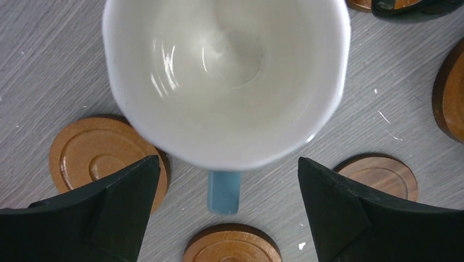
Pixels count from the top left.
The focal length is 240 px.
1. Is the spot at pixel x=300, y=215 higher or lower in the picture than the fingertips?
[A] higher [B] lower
B
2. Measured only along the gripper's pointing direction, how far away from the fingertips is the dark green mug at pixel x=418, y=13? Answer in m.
0.025 m.
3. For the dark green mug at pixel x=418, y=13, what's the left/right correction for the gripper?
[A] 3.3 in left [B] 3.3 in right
B
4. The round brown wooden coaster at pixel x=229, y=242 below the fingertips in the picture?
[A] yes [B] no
A
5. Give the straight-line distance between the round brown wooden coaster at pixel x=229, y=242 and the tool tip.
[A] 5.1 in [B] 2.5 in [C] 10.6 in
A
